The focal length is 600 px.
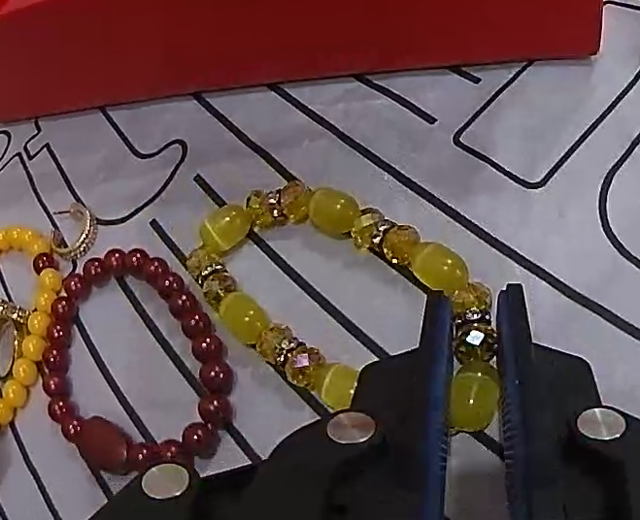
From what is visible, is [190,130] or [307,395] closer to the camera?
[307,395]

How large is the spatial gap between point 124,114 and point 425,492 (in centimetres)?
17.7

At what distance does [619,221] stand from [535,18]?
0.192ft

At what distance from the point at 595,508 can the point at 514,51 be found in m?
0.129

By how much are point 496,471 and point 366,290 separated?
0.168 ft

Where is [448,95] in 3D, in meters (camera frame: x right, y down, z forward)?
(0.035, -0.046, 0.160)

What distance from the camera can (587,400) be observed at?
7.7 cm

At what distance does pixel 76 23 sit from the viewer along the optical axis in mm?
172

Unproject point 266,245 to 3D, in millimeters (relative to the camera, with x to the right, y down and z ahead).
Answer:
(-14, -3, 156)

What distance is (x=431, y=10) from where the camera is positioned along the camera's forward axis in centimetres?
14.5

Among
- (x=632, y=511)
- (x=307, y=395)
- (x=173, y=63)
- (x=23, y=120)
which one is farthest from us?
(x=23, y=120)

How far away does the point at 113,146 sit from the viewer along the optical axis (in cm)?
19.8

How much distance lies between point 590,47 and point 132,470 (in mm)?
163

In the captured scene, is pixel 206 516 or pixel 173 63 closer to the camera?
pixel 206 516

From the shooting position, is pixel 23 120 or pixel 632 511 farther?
pixel 23 120

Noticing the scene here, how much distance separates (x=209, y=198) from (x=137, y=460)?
7.5 centimetres

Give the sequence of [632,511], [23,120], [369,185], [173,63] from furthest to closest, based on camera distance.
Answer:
[23,120], [173,63], [369,185], [632,511]

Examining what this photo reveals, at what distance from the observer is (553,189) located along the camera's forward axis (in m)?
0.136

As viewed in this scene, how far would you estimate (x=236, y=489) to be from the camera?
0.076 m

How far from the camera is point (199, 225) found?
167 millimetres

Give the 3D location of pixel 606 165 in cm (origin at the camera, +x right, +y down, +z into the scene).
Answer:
(7.0, -2.2, 13.4)

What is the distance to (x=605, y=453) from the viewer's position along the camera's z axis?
0.064 metres

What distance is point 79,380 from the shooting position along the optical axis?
0.156m
